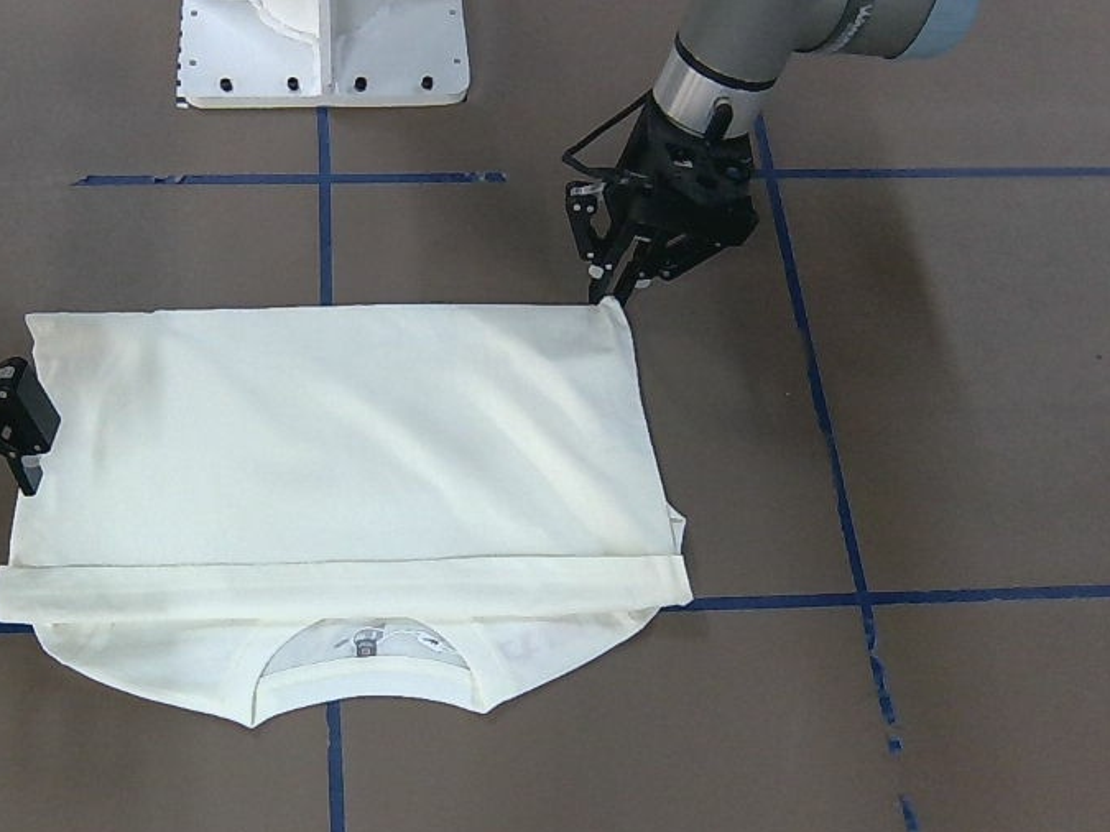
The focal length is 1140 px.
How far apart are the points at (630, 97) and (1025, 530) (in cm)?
51.1
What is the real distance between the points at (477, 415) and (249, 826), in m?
0.350
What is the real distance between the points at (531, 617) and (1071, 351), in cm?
53.3
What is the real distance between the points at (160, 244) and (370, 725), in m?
0.447
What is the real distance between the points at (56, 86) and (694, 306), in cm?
60.2
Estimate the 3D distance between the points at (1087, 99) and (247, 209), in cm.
79.8
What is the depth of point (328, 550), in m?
0.847
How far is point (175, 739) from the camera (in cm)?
79.0
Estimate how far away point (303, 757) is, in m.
0.791
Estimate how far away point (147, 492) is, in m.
0.849
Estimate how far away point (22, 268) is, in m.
0.950
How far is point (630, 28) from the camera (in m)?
1.087
